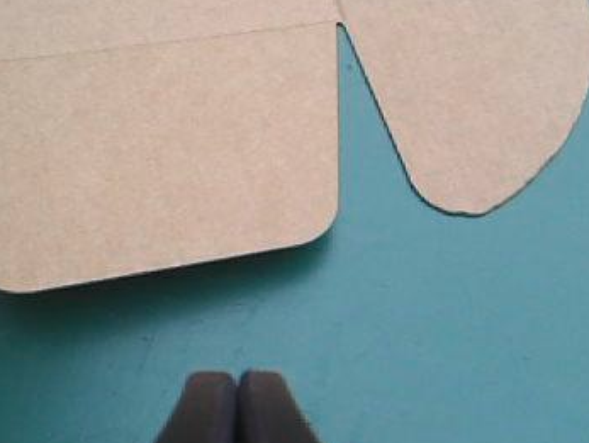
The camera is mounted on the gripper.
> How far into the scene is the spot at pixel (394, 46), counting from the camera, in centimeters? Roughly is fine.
34
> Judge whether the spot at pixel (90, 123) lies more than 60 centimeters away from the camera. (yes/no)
No.
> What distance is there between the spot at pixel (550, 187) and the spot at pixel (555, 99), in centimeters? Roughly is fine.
4
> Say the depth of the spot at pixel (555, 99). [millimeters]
331
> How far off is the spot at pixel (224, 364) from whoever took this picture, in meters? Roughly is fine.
0.29
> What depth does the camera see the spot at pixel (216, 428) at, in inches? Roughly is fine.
4
